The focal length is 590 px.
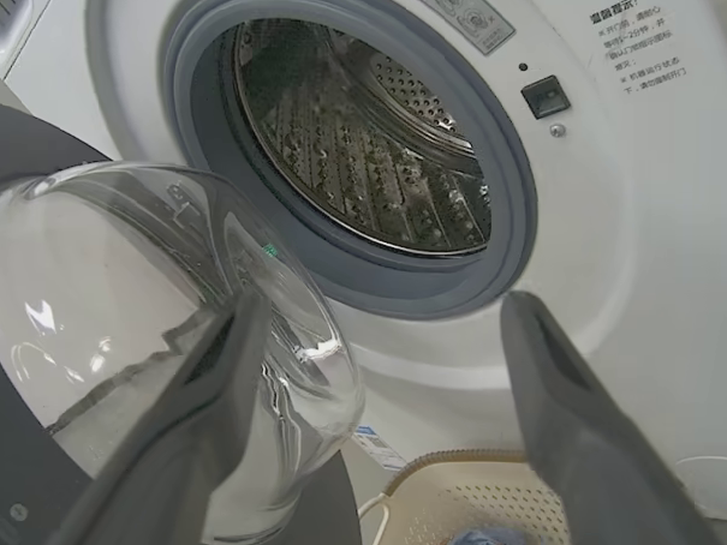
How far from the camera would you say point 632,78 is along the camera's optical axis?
275mm

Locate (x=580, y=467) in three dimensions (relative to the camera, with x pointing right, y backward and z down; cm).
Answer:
(2.8, -7.9, 2.5)

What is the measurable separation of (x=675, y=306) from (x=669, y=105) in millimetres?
146

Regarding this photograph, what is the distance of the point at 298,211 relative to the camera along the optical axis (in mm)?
606

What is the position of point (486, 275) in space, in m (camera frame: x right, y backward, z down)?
(0.095, -0.466, 0.002)

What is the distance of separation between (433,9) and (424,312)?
291 millimetres

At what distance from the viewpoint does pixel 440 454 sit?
0.645 m

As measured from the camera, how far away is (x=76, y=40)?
0.460 m

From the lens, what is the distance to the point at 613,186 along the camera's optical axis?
344 millimetres

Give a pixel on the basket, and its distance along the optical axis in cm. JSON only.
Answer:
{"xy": [439, 498], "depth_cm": 66.7}

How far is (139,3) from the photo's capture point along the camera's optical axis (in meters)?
0.410

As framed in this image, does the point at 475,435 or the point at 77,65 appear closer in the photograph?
the point at 77,65

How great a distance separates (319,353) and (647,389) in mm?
248

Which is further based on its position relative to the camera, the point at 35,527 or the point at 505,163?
the point at 505,163

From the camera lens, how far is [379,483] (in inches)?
33.59

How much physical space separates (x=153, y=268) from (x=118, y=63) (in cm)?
24.5

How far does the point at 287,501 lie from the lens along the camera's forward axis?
380 millimetres

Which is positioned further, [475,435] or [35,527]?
[475,435]
